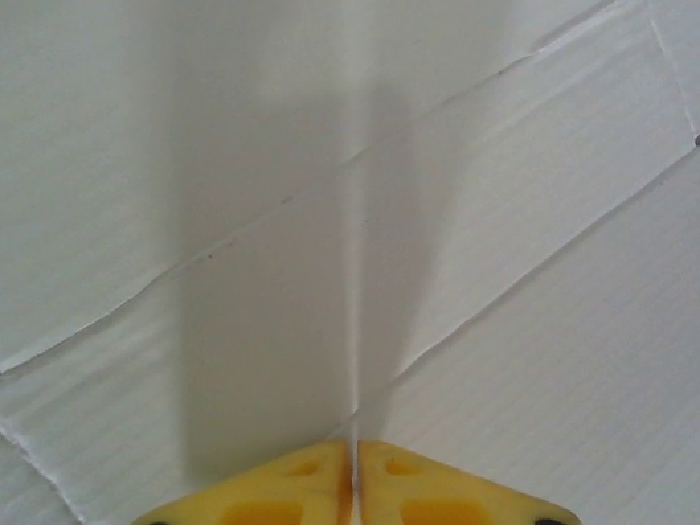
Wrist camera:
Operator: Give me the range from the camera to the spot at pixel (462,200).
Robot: around 10.0 centimeters
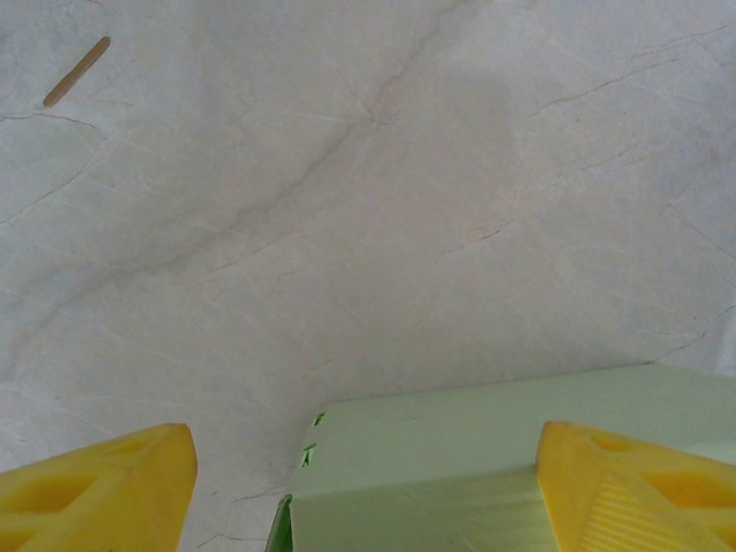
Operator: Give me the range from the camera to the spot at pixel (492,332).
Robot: around 19.3 centimeters
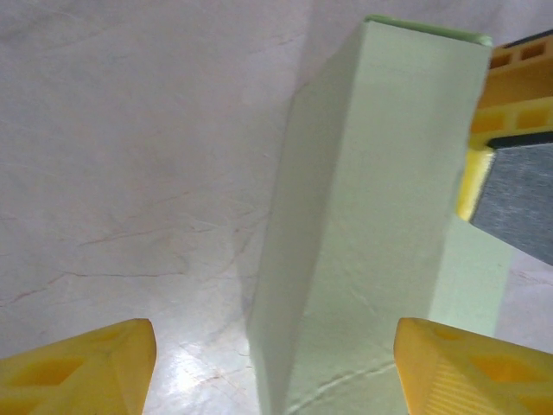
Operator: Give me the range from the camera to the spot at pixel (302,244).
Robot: around 12.4 centimeters
